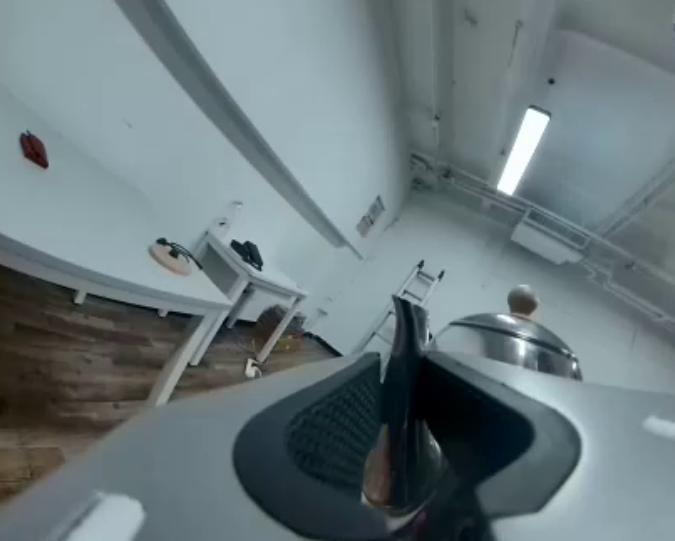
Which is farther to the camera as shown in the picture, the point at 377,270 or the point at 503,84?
the point at 377,270

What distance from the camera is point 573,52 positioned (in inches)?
36.93

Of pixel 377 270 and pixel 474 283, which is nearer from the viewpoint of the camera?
pixel 474 283

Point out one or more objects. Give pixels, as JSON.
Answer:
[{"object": "thin dark spout", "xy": [401, 379]}]

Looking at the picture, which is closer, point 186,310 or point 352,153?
point 186,310

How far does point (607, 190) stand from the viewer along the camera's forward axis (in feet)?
5.45

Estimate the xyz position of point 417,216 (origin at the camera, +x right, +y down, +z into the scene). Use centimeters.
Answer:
(124.0, -83.8, 374.6)

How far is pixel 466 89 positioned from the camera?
1.92 m

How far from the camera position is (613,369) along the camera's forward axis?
84.07 inches

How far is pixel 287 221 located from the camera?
2385mm

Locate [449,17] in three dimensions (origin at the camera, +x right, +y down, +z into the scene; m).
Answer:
(0.781, -2.072, 1.307)

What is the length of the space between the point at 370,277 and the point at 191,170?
108.64 inches

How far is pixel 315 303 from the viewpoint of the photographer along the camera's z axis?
3556 millimetres

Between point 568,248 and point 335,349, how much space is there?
339.7 cm

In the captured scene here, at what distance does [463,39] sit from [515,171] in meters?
1.36

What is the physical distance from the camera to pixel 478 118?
212.6cm

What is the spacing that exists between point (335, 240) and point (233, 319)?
1494 mm

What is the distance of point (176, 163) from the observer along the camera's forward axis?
135.2 cm
